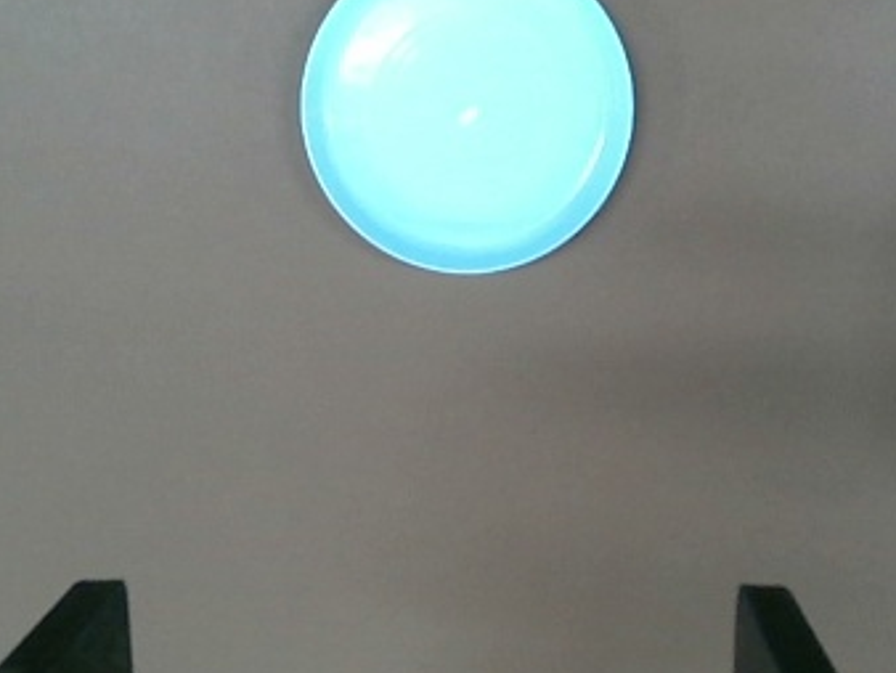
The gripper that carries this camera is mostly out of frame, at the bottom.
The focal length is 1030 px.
The empty light blue plate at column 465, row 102 sits 0.449 meters from the gripper's fingertips.
